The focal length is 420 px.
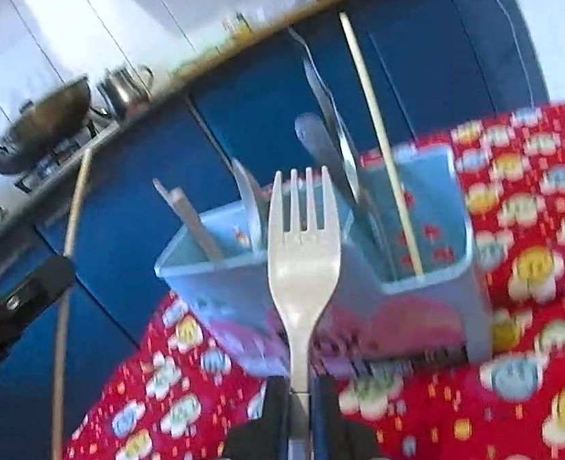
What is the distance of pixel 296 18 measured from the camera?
32.78 inches

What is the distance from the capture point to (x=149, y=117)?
759 mm

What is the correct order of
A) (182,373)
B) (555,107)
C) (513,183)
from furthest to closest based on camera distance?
(555,107), (182,373), (513,183)

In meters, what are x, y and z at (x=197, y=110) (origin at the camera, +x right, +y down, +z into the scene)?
(-0.167, -0.238, 0.802)

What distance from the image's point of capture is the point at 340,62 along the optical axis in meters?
0.925

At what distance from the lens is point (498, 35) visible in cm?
117.2

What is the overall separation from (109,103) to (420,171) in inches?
43.41

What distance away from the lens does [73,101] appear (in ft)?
2.762

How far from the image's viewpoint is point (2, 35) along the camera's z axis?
3.177ft

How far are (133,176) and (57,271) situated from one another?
0.613 meters

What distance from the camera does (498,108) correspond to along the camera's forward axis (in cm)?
121.8

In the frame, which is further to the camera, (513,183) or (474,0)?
(474,0)

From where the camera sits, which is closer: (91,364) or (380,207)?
(380,207)

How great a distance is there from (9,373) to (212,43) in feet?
3.465

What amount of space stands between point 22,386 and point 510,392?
868mm

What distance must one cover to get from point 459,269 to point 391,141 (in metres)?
0.934

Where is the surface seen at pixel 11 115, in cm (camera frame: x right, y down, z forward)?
(-80.3, -36.4, 103.4)

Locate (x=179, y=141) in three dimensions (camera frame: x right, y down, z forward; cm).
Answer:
(-20.1, -17.5, 79.5)

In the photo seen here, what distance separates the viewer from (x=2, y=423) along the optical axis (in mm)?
686

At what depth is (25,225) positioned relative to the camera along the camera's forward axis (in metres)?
0.681

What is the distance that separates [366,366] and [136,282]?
656mm

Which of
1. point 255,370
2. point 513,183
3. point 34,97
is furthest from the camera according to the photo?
point 34,97

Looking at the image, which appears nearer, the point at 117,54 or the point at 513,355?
the point at 513,355
